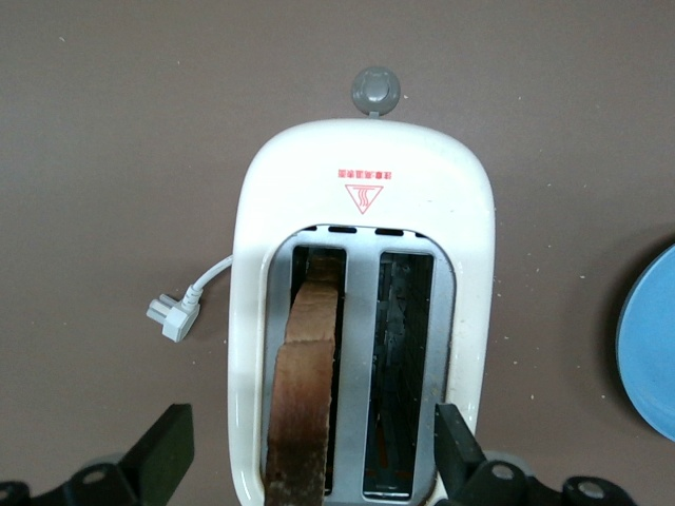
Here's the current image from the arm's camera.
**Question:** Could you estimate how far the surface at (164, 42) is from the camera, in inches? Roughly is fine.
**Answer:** 13

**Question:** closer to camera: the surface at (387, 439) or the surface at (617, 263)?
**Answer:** surface at (387, 439)

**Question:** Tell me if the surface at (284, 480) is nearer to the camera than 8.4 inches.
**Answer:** yes

